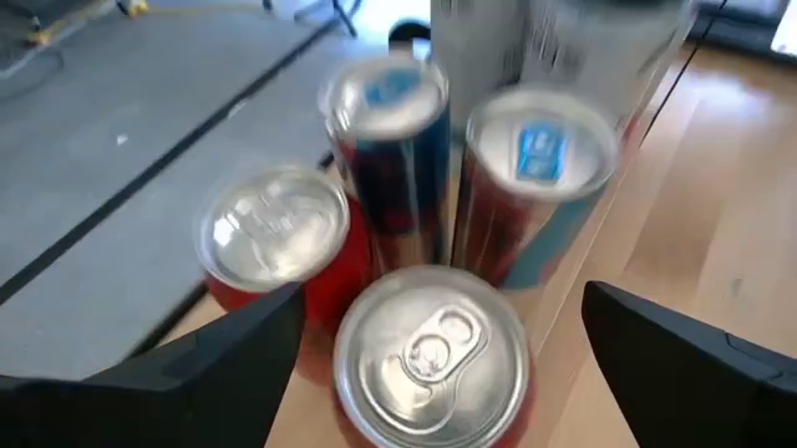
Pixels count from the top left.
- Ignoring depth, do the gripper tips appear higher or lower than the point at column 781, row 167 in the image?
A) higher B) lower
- B
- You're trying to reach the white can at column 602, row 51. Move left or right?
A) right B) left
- A
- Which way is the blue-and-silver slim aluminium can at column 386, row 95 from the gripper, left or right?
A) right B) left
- B
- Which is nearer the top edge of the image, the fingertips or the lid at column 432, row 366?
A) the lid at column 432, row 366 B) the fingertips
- B
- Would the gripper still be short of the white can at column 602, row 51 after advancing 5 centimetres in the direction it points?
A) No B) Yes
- B
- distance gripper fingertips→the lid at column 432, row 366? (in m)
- 0.019 metres
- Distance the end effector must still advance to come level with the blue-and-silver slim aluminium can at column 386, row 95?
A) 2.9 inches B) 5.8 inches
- A
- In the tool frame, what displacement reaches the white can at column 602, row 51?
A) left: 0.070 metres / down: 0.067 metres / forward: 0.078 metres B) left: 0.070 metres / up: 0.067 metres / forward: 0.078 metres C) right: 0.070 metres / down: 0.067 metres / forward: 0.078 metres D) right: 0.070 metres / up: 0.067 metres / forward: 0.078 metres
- D
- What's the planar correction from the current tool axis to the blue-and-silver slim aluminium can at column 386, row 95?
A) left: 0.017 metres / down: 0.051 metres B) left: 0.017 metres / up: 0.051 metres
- B
